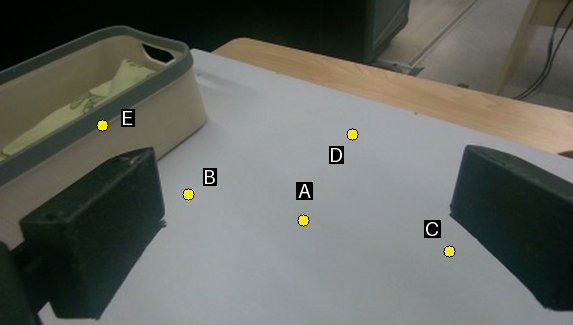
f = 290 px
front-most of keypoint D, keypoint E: keypoint E
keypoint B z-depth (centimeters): 28.4
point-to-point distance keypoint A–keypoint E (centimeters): 19.2
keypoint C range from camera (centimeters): 20.6
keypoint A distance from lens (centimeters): 24.3
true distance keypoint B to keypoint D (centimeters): 17.6
